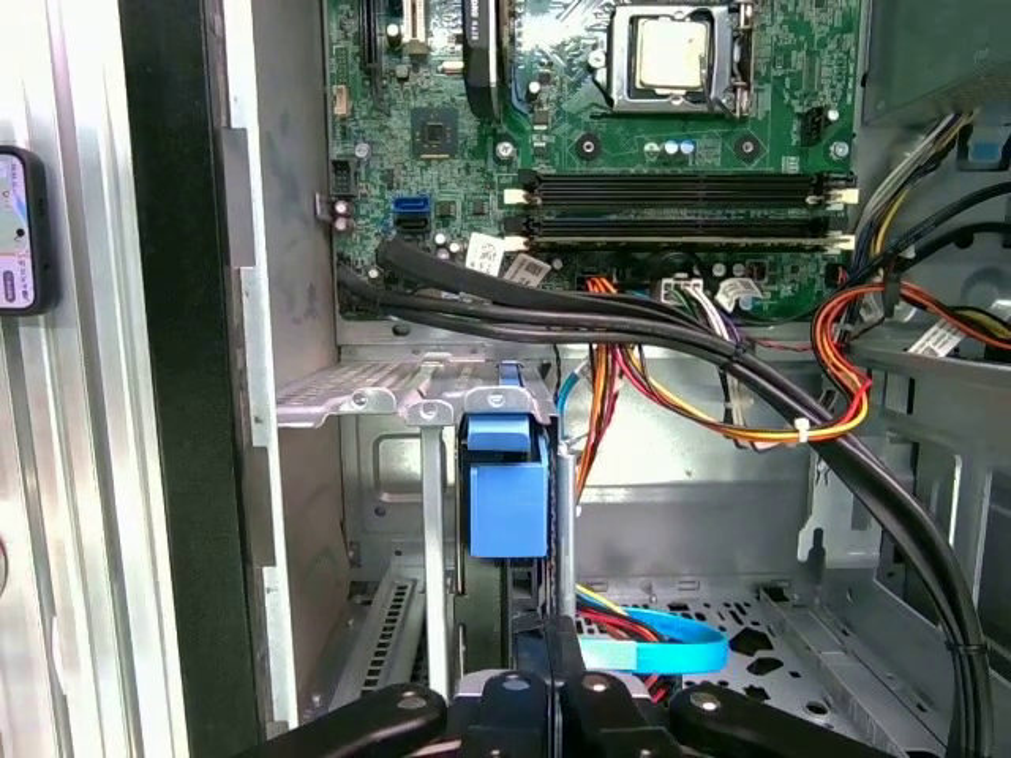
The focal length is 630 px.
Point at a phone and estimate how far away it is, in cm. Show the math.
Pixel: (26, 248)
Edges: (27, 150), (27, 315)
Apparent size = 315 - 150 = 165 px
True size ~ 7.8 cm
Depth = focal length * true size / apparent size = 630 * 7.8 / 165 = 29.8 cm
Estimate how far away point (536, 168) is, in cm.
29.0
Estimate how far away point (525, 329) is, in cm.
23.3
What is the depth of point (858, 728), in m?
0.232
